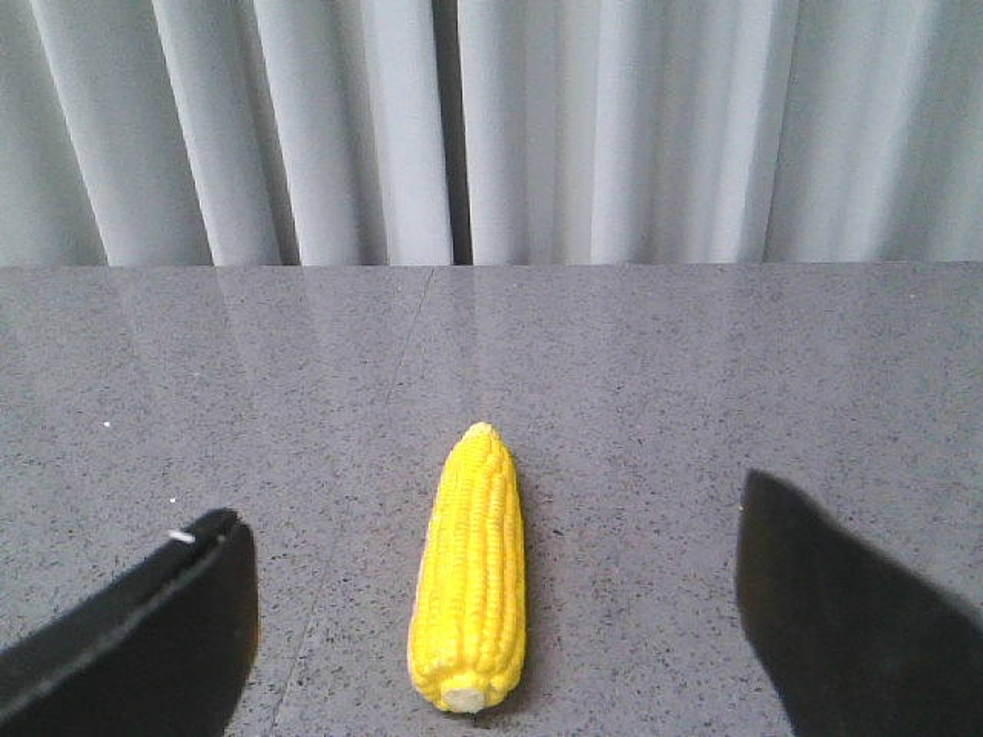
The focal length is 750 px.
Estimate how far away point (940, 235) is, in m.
0.70
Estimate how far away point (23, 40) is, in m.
0.68
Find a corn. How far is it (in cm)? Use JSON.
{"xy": [466, 651], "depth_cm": 31.1}
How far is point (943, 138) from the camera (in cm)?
66.4
